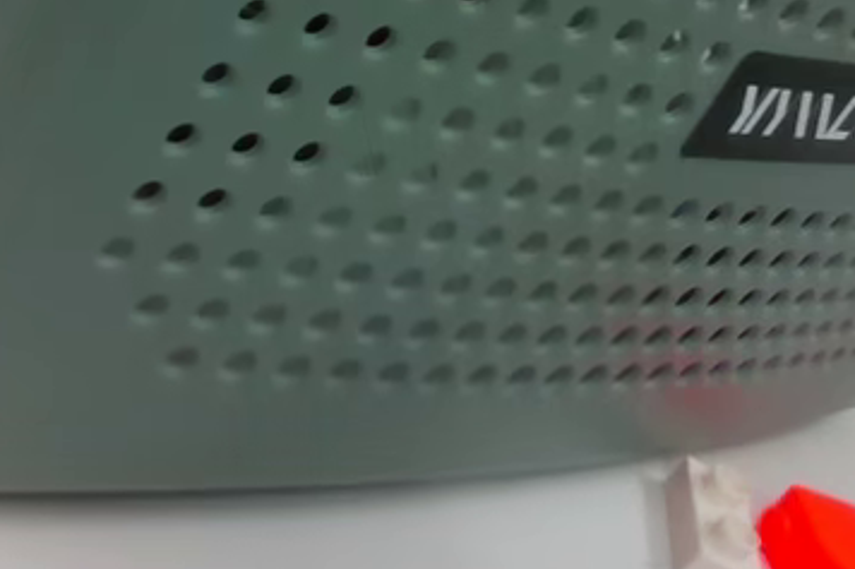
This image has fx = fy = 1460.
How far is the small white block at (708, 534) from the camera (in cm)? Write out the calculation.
Physical size ~ 1.9 cm
Edges: (669, 541), (752, 527)
Size in the image = sqrt((752 - 669)**2 + (541 - 527)**2) = 84 px
Distance from the camera = focal length * physical size / size in the image = 1460 * 1.9 / 84 = 33.0 cm
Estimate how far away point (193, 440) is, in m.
0.231
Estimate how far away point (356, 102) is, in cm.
19.6
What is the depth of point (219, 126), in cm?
18.8
